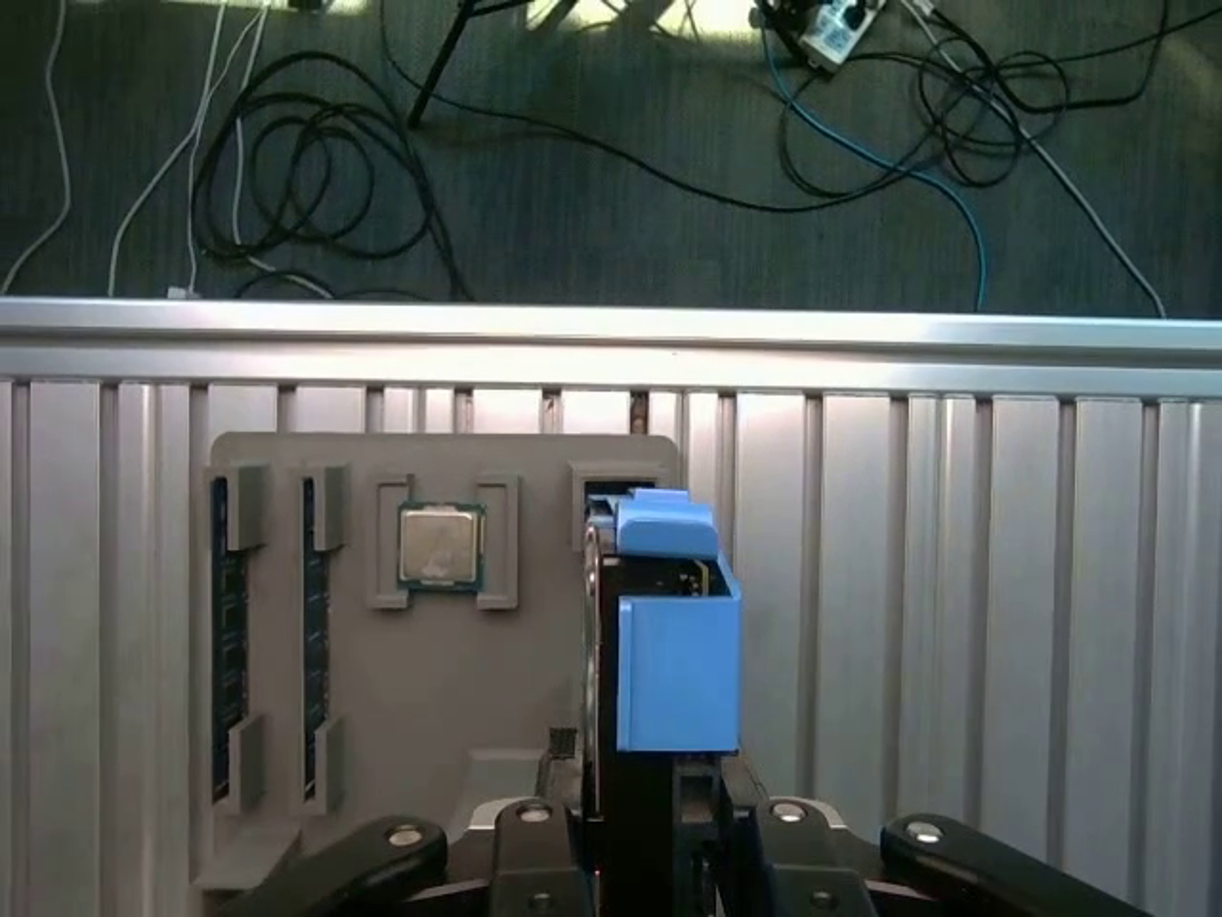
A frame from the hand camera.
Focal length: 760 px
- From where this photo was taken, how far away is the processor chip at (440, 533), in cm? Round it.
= 32
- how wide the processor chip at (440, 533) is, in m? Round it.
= 0.04
